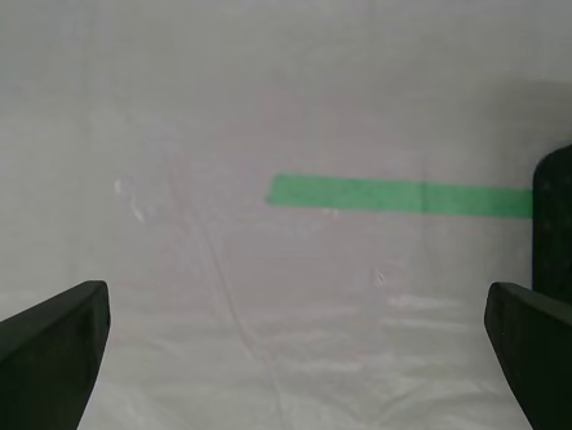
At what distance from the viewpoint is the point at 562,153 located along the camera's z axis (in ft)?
1.03

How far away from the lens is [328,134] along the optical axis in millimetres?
310

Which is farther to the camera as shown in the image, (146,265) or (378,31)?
(378,31)

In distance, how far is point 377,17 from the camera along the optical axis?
1.062 ft

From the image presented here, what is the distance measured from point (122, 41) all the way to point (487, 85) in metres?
0.23

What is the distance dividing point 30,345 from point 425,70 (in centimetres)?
30.4

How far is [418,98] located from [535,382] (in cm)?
25.6

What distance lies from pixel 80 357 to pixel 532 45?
13.75 inches

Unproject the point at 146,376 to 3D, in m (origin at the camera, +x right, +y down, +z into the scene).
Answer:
(-0.078, 0.091, 0.278)

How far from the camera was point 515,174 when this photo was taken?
0.33m

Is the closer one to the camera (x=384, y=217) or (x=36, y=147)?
(x=36, y=147)

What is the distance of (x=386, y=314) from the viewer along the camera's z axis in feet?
1.00

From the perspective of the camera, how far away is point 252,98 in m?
0.30

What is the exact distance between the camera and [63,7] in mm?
290

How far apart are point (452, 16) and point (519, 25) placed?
0.153 ft

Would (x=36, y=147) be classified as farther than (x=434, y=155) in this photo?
No

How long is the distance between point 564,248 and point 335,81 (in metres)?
0.16

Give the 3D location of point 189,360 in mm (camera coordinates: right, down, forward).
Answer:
(-55, 83, 283)

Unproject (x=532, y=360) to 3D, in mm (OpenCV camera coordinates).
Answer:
(44, 26, 93)

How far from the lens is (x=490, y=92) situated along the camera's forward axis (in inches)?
13.11

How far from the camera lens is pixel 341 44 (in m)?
0.32
